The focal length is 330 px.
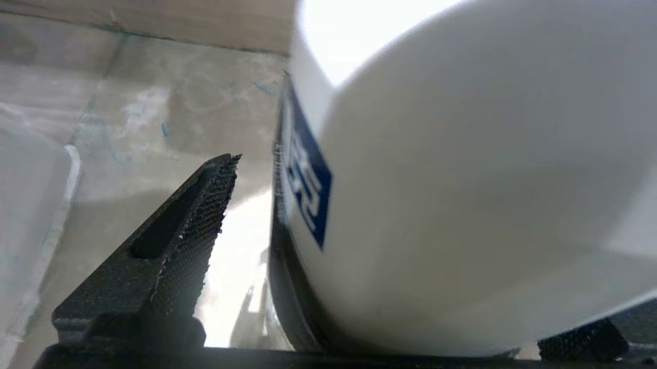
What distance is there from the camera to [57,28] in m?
0.332

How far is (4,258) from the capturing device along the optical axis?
0.200 metres

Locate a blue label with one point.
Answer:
[308, 180]

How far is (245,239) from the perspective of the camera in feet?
0.863

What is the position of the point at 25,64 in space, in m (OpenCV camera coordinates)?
(-0.285, -0.113, 0.305)

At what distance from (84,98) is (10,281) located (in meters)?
0.171

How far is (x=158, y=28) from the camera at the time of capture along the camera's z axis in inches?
13.47

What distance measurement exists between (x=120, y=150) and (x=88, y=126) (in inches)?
1.53

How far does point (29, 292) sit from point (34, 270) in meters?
0.014

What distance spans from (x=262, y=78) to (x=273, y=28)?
51 mm

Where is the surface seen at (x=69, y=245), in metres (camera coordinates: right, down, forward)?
(-0.191, 0.044, 0.238)

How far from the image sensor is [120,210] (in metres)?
0.257

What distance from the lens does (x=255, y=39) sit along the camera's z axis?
0.351 meters

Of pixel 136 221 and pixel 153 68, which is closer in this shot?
pixel 136 221

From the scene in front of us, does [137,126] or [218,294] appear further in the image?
[137,126]

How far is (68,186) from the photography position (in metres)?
0.254

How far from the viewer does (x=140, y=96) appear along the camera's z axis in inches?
12.25

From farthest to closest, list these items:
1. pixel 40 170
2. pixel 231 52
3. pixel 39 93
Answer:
pixel 231 52 → pixel 39 93 → pixel 40 170
